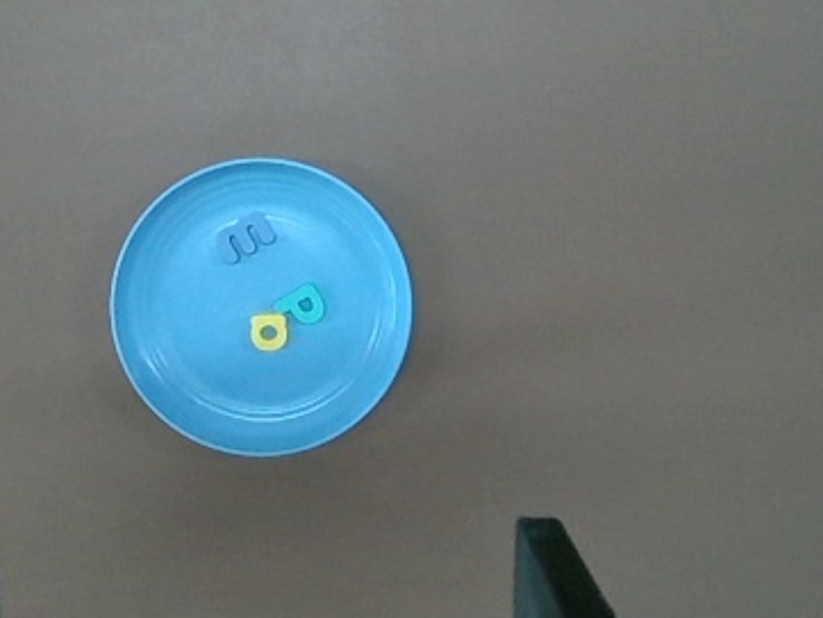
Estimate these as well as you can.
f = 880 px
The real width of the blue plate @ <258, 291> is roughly 19.5 cm.
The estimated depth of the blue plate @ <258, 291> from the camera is 59.5 cm.
